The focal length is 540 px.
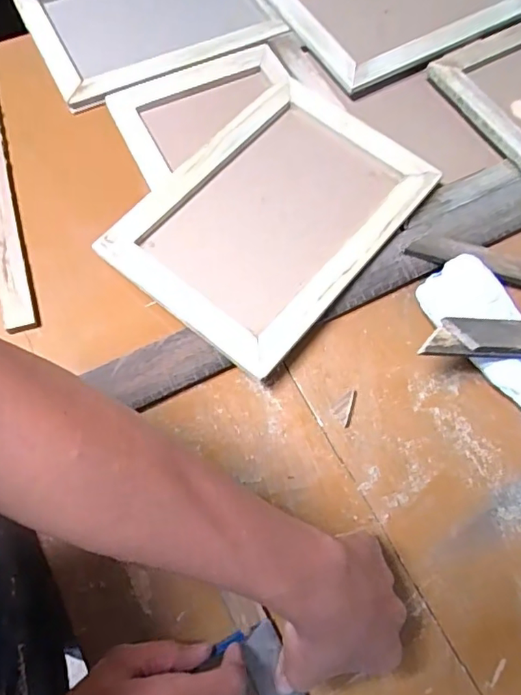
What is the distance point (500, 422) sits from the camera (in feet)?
1.633

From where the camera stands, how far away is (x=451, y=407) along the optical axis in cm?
49.6

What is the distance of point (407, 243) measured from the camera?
0.529m

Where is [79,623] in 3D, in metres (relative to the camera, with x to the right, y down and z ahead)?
(-0.139, 0.211, 0.416)

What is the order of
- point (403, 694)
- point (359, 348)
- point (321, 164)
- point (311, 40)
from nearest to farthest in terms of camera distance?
point (403, 694) → point (359, 348) → point (321, 164) → point (311, 40)

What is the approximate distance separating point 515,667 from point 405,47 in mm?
624

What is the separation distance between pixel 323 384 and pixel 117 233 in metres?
0.242

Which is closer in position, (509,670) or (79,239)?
(509,670)

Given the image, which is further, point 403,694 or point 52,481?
point 403,694

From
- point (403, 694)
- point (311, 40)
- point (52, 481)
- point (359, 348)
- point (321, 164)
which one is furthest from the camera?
point (311, 40)

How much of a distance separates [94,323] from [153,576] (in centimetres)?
23.2

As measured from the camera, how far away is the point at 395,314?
52.5 cm

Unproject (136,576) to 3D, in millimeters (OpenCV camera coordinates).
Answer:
(-97, 178, 424)

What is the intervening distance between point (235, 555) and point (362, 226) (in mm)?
355

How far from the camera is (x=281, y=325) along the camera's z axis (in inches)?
18.84

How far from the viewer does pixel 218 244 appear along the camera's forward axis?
1.736ft

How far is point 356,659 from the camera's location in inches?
13.49

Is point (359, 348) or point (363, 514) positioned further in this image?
point (359, 348)

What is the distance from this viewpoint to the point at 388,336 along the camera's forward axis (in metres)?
0.517

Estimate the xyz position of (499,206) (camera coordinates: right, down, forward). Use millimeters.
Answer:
(247, -146, 559)

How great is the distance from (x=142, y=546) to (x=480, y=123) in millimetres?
567

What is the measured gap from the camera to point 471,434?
1.604ft

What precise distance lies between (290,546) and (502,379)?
11.10 inches
